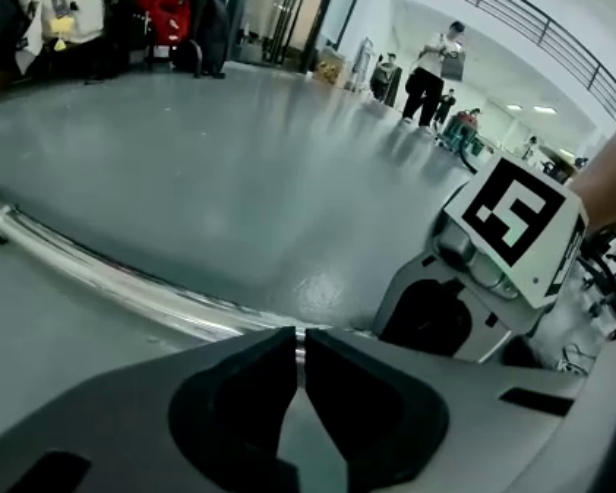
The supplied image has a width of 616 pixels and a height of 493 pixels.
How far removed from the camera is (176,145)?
34.8 cm

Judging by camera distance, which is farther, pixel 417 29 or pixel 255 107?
pixel 417 29

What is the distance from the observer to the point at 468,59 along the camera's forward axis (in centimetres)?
410.9

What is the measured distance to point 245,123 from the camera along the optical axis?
1.738 feet

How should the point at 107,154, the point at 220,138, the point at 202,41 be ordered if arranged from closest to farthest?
the point at 107,154 → the point at 220,138 → the point at 202,41

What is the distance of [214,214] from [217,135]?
0.273m

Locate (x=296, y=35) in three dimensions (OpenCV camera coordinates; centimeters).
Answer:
(-12.9, -264.3, 205.8)

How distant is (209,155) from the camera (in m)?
0.360

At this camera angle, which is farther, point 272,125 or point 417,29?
point 417,29

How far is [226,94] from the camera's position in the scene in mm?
705

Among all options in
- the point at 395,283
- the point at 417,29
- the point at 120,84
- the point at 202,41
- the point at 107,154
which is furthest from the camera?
the point at 417,29

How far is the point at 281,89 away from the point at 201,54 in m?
0.531

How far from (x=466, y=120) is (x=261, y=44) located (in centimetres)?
227.2

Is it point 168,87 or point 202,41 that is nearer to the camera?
point 168,87

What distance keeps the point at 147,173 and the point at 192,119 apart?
10.97 inches

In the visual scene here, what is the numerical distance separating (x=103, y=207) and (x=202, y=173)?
15.7cm

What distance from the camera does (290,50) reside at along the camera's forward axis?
2.184 meters

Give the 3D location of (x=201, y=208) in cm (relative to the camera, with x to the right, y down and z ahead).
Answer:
(-13.8, -4.7, 26.3)

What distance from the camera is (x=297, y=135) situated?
0.592 meters

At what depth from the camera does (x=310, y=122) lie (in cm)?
75.8

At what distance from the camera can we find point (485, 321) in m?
0.139

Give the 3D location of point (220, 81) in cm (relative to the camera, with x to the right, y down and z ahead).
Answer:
(-43.3, -80.8, 86.3)

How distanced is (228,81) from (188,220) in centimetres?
110.3
